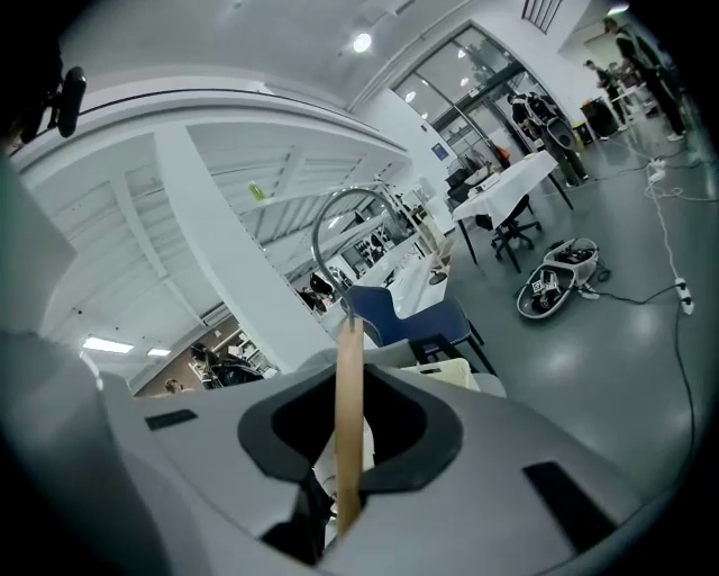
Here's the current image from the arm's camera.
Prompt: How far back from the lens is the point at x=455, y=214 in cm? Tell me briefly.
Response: The point at x=455, y=214 sits 169.8 centimeters from the camera.

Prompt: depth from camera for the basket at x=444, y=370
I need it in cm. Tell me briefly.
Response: The range from the camera to the basket at x=444, y=370 is 41.3 centimeters.

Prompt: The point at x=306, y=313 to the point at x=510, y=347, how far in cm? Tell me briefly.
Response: distance from the point at x=306, y=313 to the point at x=510, y=347 is roughly 118.3 centimeters

